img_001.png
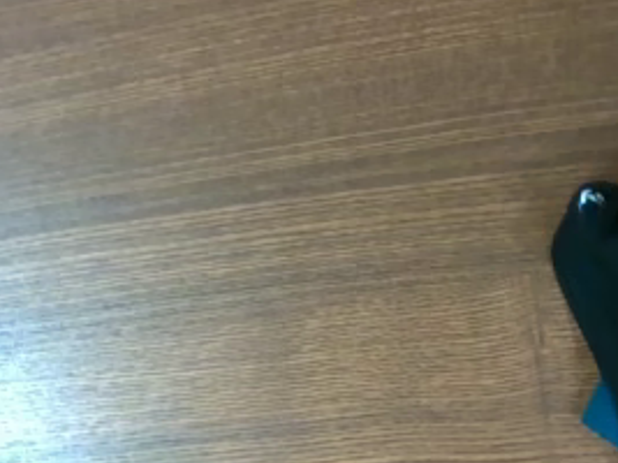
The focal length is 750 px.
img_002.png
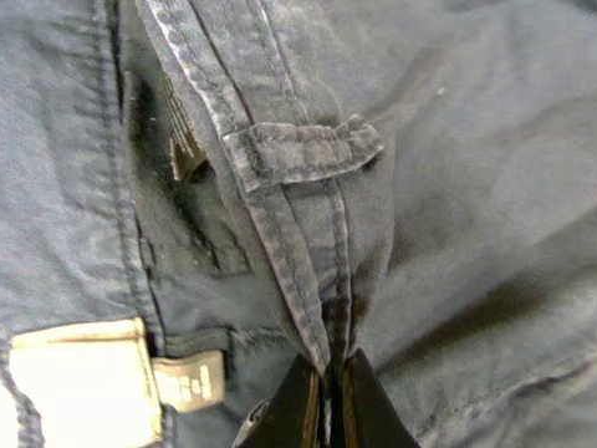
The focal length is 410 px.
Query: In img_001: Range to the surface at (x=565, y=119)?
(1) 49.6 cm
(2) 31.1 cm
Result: (2) 31.1 cm
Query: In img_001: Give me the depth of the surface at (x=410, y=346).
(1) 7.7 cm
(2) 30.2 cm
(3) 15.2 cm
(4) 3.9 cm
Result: (2) 30.2 cm
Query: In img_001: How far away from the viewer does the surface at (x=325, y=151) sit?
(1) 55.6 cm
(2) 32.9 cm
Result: (2) 32.9 cm
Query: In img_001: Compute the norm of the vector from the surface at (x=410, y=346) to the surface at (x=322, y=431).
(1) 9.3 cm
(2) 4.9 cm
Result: (2) 4.9 cm
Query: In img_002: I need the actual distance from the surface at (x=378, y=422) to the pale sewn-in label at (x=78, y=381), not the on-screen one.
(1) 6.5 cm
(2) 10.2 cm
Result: (2) 10.2 cm
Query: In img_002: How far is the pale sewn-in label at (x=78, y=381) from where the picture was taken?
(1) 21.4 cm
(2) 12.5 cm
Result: (2) 12.5 cm
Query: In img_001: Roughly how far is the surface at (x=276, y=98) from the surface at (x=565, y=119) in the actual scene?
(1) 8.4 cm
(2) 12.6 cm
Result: (2) 12.6 cm
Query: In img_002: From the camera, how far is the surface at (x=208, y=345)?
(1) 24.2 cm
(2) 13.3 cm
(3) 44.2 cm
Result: (2) 13.3 cm
